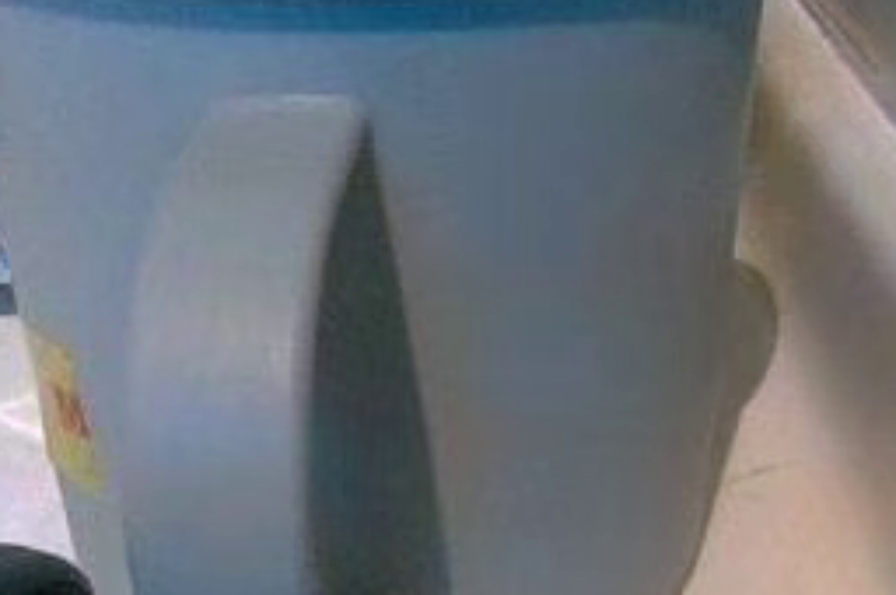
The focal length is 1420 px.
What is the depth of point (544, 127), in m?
0.111
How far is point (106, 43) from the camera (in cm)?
10.9
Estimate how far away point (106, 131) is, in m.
0.113
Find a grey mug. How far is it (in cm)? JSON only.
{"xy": [390, 197], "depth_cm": 10.9}
